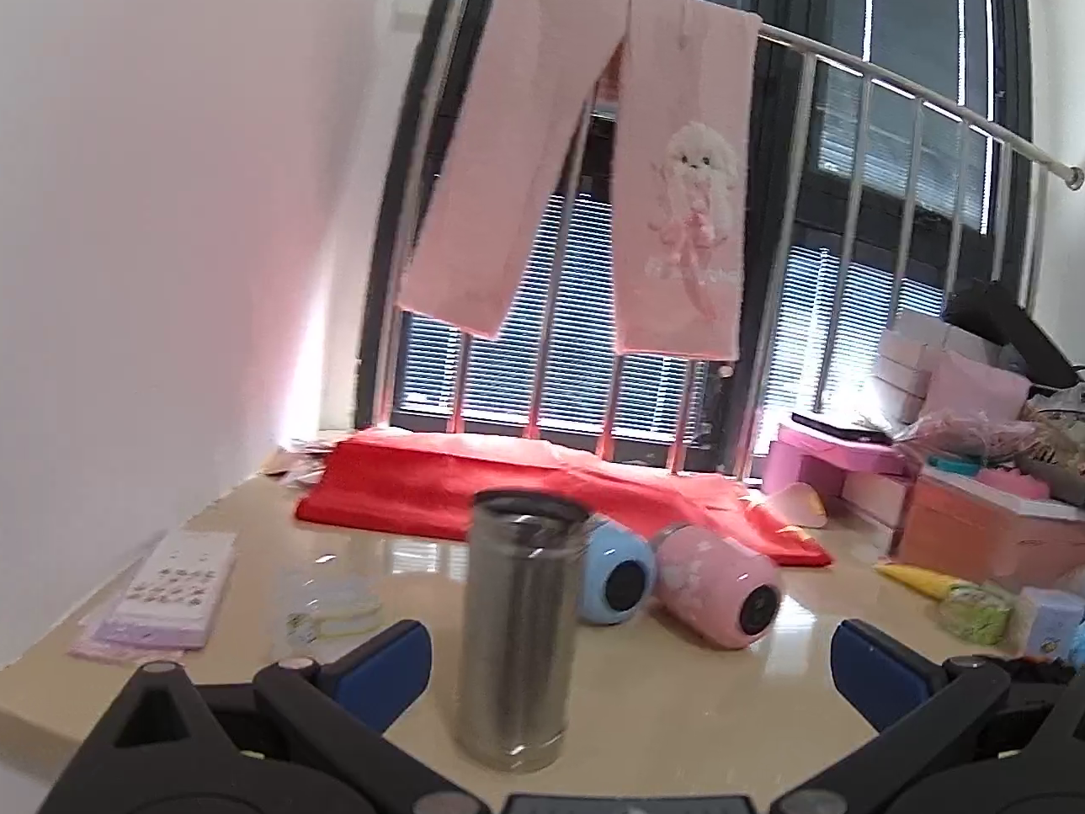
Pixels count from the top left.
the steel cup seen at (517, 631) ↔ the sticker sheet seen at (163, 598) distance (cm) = 32
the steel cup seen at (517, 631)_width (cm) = 6
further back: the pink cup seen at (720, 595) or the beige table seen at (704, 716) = pink cup
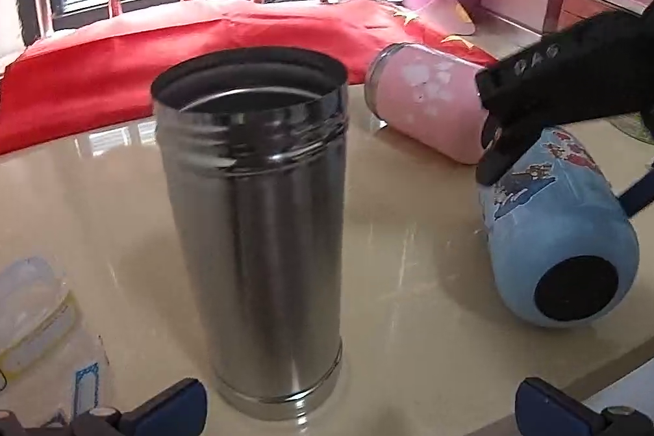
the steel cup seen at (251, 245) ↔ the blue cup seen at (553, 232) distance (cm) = 14
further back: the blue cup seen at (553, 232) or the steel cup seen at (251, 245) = blue cup
